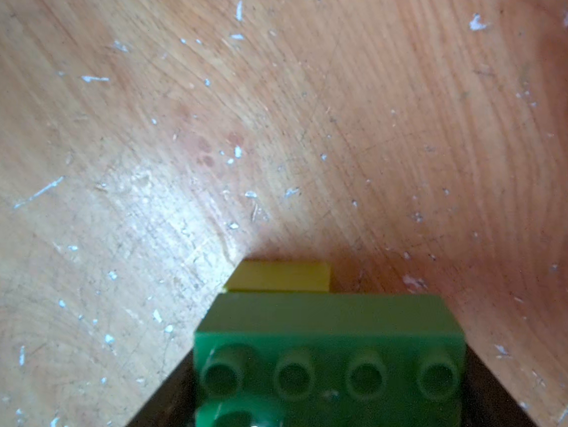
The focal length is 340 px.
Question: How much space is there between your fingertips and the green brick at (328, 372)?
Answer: Around 2.4 centimetres, I'd say.

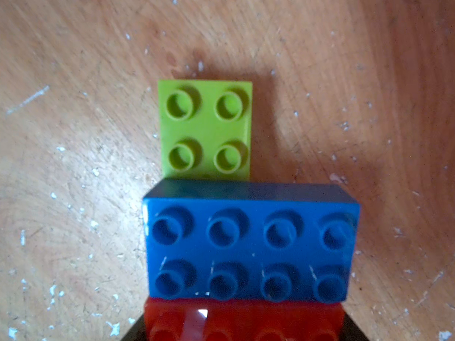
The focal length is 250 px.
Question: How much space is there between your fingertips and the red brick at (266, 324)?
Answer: Around 2.5 centimetres, I'd say.

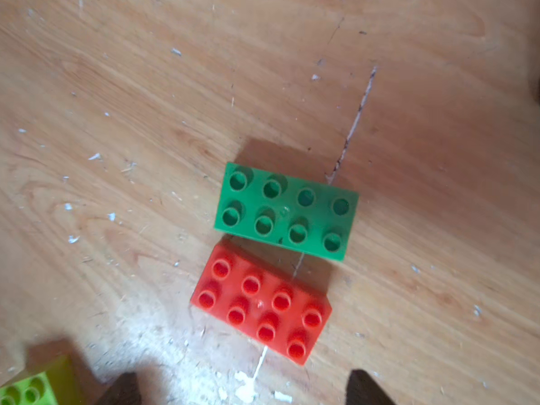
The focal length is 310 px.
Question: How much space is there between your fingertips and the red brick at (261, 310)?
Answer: Around 5.7 centimetres, I'd say.

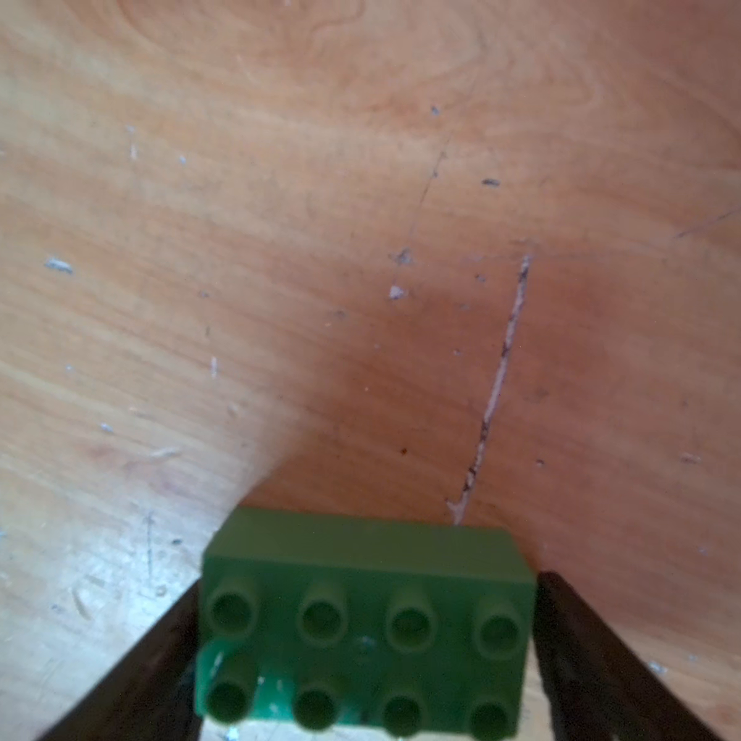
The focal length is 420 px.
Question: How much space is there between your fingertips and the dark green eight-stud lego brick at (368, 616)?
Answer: Around 2.0 centimetres, I'd say.

